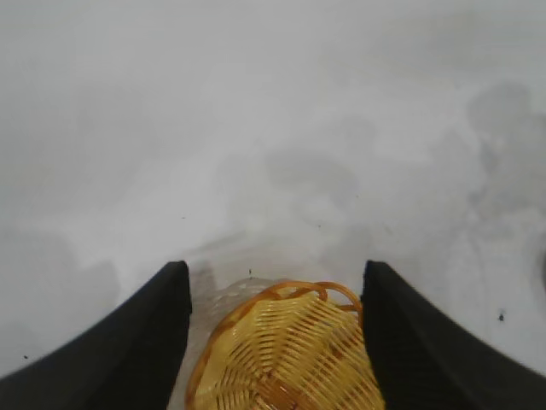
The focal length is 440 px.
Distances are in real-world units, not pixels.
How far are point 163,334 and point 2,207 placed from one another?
174 mm

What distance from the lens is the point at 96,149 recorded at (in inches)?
9.92

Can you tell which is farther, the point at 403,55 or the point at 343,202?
the point at 403,55

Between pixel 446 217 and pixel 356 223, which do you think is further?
pixel 446 217

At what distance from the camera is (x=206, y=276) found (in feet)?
0.85

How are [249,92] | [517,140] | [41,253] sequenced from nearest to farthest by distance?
[41,253] → [249,92] → [517,140]

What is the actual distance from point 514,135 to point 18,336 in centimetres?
41.2

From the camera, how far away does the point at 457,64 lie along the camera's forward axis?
401mm

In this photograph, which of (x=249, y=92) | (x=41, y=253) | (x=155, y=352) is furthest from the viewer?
(x=249, y=92)

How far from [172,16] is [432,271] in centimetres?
25.5

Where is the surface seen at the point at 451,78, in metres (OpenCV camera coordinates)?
(0.153, -0.102, 0.393)

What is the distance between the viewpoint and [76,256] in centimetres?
23.4

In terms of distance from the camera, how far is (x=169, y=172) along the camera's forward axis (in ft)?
0.87

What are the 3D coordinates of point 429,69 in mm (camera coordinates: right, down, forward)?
(131, -108, 384)

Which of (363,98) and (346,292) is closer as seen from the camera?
(346,292)

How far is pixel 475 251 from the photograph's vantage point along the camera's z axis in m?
0.35

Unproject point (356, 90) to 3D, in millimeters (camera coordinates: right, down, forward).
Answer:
(60, -81, 343)

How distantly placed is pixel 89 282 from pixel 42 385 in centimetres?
18.1

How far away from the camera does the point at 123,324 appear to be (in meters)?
0.09

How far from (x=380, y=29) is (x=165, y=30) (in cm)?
18.2

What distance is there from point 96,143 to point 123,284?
0.08m

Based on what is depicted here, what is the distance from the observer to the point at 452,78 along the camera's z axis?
394 millimetres

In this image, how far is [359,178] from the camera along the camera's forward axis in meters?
0.32
